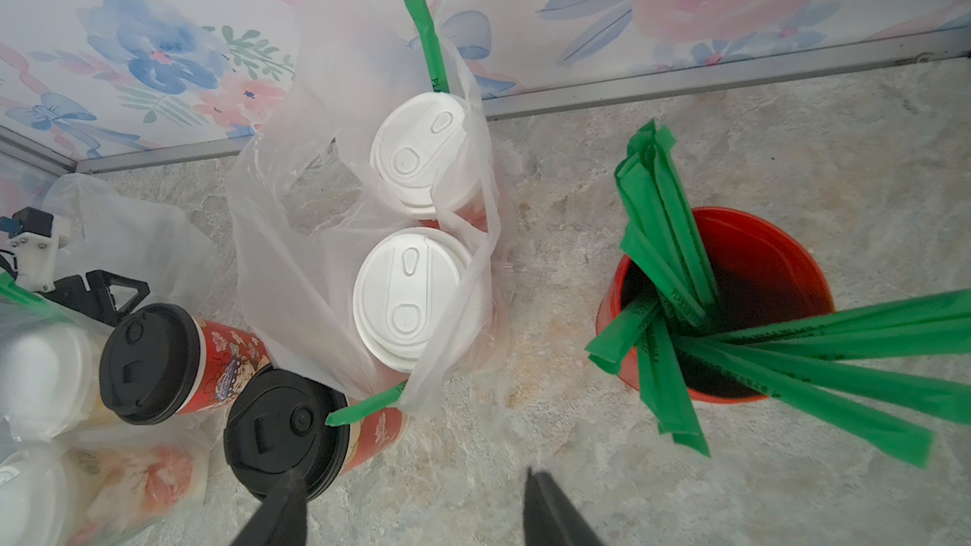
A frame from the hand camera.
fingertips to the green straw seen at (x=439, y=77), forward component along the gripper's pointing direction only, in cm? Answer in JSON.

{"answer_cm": 24.8}

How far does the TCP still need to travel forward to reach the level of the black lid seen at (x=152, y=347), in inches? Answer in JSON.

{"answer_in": 7.6}

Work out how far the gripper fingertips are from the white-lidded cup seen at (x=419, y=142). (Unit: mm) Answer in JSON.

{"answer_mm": 232}

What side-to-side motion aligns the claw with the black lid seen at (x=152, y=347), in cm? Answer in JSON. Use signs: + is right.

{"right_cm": -21.0}

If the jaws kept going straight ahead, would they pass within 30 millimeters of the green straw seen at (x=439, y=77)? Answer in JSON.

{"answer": false}

